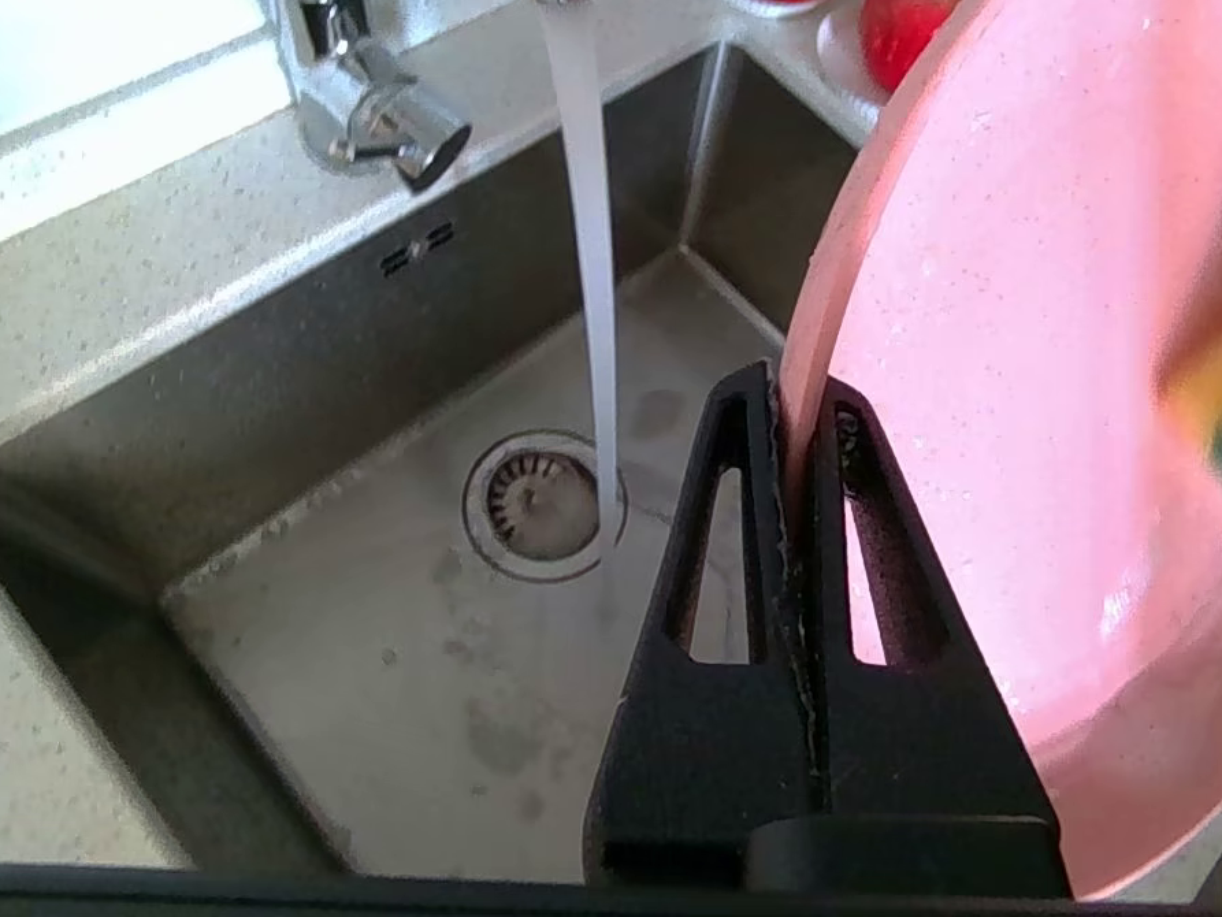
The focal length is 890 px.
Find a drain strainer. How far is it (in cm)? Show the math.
Pixel: (533, 476)
Opposite edges: (525, 432), (534, 581)
Apparent span = √((534 − 525)² + (581 − 432)²) = 149 px
Real span ≈ 11.3 cm
Depth = focal length × real span ÷ apparent span = 890 × 11.3 ÷ 149 = 67.5 cm
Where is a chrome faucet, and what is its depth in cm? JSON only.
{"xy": [375, 118], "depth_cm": 41.5}
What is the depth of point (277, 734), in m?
0.564
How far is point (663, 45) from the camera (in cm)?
57.7
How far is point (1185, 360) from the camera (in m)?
0.213
